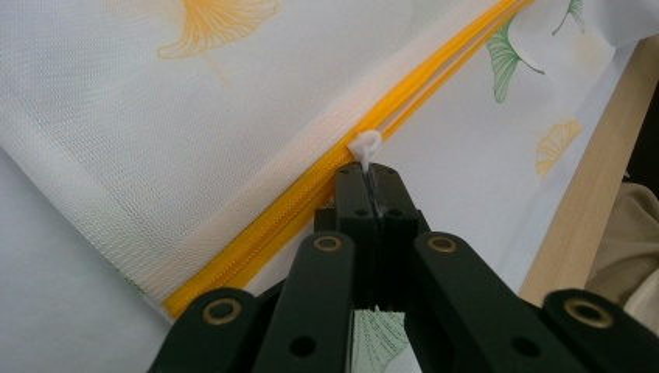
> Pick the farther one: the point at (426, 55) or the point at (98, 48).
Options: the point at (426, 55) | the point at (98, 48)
the point at (426, 55)
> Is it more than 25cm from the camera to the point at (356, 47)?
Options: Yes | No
No
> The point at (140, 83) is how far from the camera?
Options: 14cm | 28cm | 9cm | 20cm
9cm
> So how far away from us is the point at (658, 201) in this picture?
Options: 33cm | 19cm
33cm
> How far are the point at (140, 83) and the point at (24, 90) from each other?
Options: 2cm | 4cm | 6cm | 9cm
4cm
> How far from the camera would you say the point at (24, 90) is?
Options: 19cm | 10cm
10cm
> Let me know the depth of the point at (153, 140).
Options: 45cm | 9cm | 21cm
9cm
